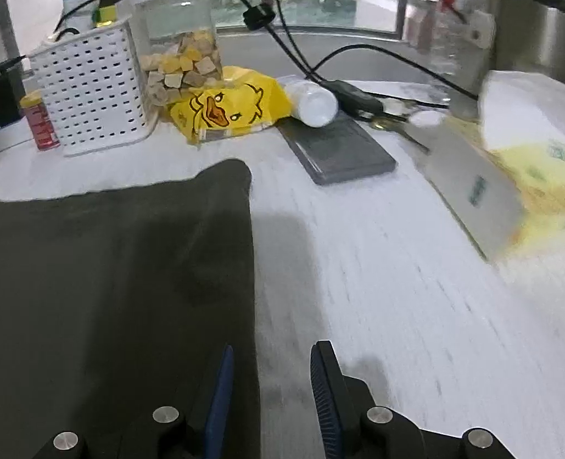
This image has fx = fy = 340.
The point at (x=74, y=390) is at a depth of 11 centimeters.
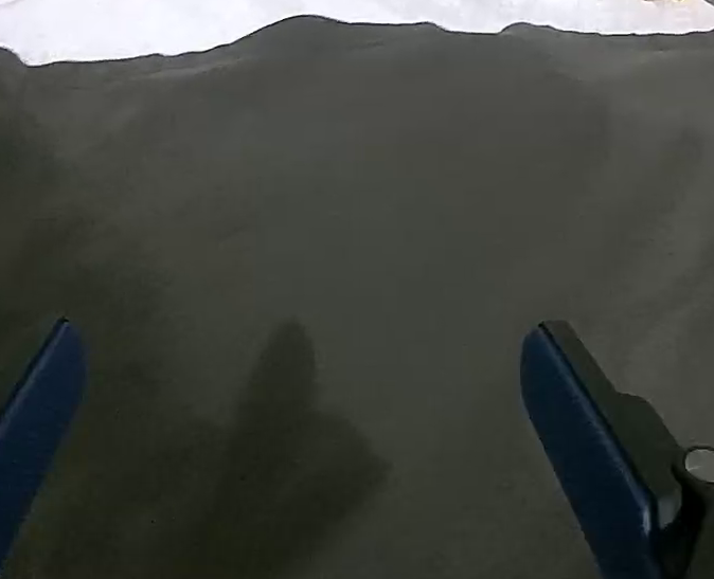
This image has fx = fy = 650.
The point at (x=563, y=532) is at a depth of 17 centimeters.
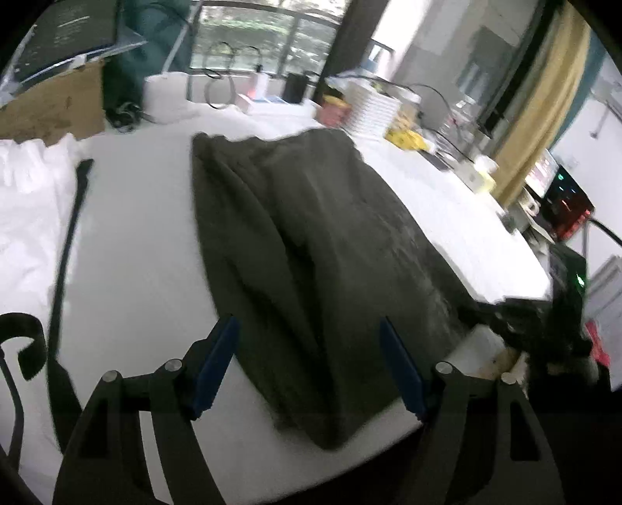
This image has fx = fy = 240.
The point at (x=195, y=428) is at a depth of 11 centimeters.
